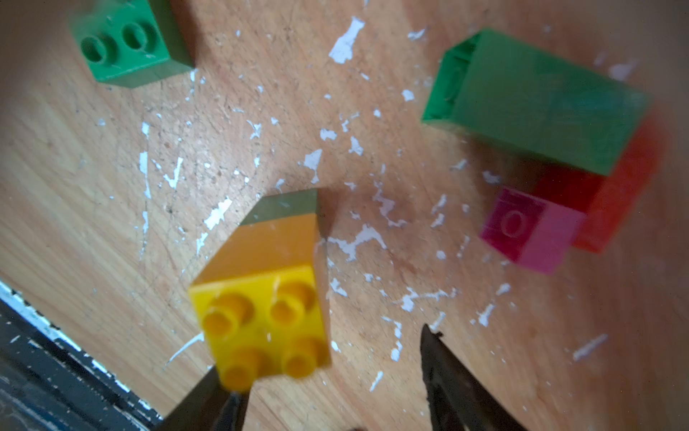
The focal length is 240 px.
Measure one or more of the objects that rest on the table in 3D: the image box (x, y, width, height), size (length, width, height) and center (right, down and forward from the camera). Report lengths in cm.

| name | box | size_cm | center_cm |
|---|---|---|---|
| magenta toy brick | [481, 188, 105, 86] | [3.0, 2.4, 2.9] | [9.4, 0.5, 12.9] |

